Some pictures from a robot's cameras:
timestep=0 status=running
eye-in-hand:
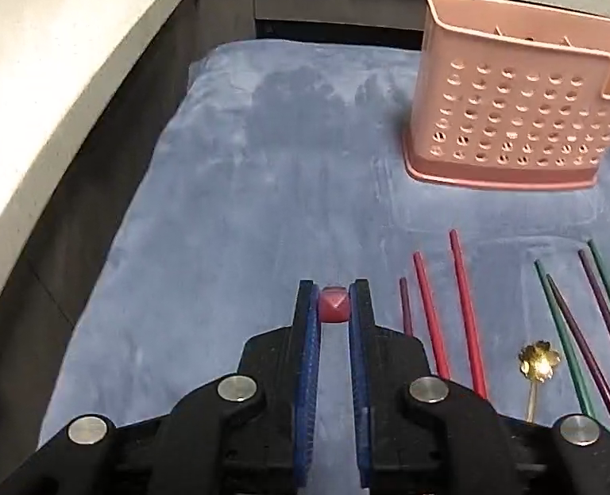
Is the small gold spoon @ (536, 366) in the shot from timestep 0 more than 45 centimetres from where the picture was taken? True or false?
False.

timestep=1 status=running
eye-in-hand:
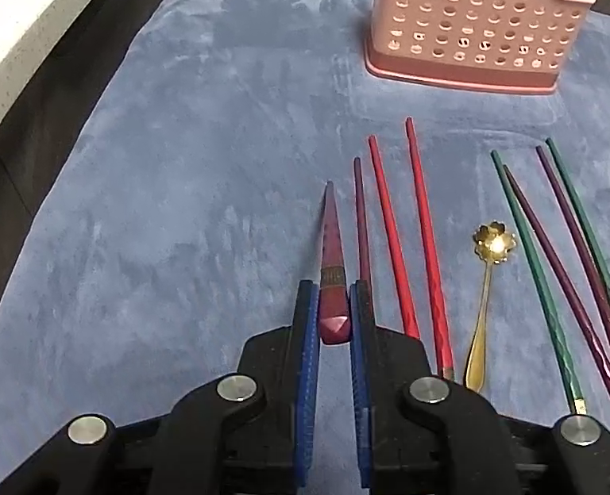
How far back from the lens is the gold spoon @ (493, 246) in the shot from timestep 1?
Maybe 30.5 centimetres.

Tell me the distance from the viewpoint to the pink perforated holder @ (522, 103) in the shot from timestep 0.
The depth is 33.2 centimetres.

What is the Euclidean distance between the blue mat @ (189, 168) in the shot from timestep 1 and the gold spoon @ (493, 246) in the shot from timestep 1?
Roughly 21.7 centimetres.

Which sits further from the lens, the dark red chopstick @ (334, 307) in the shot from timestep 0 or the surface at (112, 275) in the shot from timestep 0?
I think the surface at (112, 275) in the shot from timestep 0.

